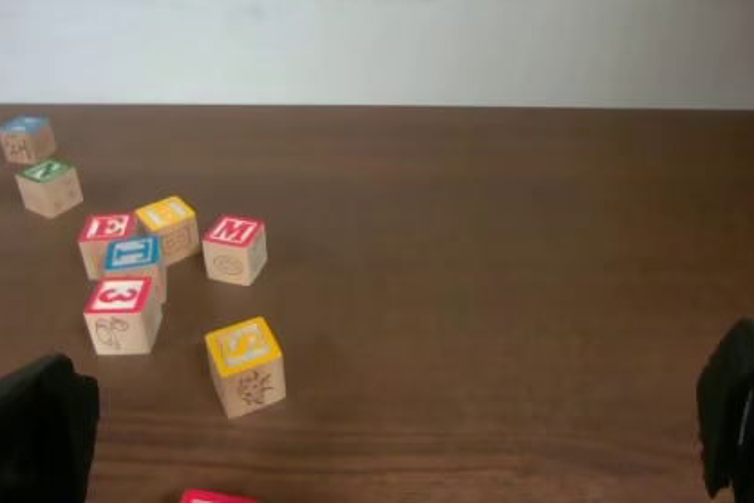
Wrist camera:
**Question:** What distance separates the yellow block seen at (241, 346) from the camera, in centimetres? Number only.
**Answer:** 28.9

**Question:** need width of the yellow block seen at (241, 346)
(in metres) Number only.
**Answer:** 0.029

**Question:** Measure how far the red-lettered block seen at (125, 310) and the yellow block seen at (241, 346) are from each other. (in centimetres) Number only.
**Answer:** 7.1

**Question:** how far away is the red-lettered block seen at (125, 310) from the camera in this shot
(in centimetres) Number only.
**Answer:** 31.1

